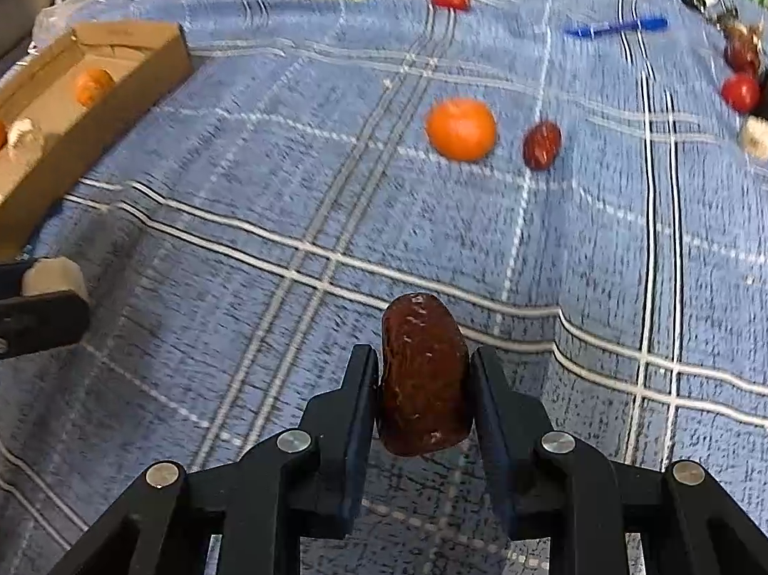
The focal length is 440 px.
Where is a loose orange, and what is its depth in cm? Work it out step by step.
Position in the image: (460, 128)
Edges: (424, 130), (496, 130)
Apparent size = 496 − 424 = 72 px
Real size ≈ 3.5 cm
Depth = focal length × real size ÷ apparent size = 440 × 3.5 ÷ 72 = 21.4 cm
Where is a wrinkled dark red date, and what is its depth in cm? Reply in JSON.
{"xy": [424, 374], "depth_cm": 10.4}
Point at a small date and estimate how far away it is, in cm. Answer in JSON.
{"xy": [542, 144], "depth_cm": 20.3}
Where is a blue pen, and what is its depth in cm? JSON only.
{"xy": [615, 25], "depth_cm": 30.4}
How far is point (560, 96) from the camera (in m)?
0.247
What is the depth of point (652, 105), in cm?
23.8
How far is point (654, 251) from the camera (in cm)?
18.0
